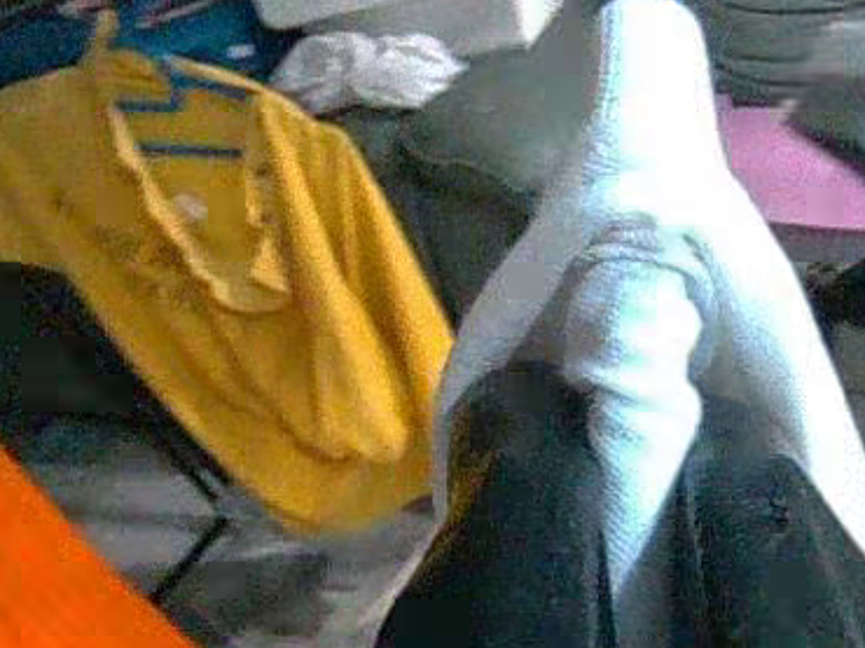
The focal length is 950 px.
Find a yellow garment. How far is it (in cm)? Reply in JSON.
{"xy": [255, 281], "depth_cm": 89.8}
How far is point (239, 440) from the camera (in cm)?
99.8
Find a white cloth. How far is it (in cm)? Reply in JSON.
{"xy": [646, 281], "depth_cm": 8.3}
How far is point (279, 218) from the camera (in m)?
0.884
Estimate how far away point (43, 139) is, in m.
0.848
